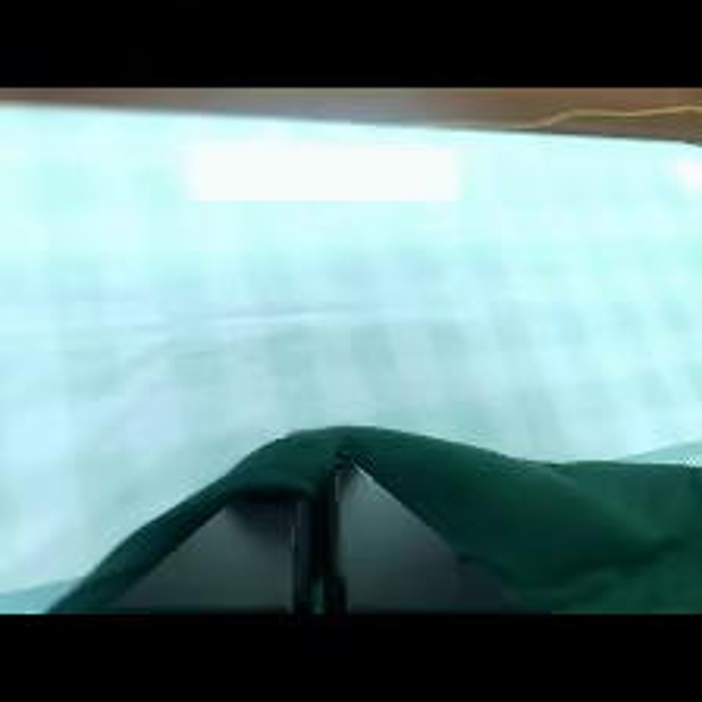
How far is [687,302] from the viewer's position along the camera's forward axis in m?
0.820

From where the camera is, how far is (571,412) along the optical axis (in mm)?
689

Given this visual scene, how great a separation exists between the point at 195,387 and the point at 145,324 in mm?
58

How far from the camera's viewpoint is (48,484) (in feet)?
1.556

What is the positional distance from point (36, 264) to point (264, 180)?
20.9 cm

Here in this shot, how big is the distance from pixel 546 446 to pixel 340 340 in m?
0.211

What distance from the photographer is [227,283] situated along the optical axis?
1.925 ft

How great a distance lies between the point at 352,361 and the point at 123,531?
0.744 feet

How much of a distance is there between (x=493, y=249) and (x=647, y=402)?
0.702ft

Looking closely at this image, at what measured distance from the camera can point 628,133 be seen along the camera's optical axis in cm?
88.3

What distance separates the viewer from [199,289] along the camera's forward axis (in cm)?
57.4

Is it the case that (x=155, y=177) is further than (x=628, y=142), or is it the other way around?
(x=628, y=142)

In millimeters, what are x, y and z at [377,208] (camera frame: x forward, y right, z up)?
(681, 46, 140)

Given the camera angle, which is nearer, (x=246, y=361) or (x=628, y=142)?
(x=246, y=361)

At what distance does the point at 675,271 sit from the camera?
0.831 metres

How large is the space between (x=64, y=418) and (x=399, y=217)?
1.151 ft

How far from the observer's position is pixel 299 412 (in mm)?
573

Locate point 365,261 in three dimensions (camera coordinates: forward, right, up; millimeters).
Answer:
(652, 33, 88)

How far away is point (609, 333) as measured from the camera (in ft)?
2.458

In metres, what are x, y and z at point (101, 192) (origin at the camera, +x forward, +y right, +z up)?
(0.569, -0.170, 0.129)
